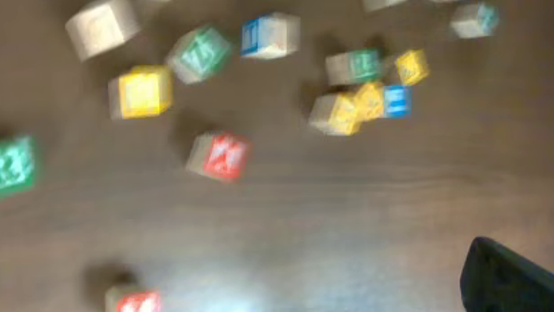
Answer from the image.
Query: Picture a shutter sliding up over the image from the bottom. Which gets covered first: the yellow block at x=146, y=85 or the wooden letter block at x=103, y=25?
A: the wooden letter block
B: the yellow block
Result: B
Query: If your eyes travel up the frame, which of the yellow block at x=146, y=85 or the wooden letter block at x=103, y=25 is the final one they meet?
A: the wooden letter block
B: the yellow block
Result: A
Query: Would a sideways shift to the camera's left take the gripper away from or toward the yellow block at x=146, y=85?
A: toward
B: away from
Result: A
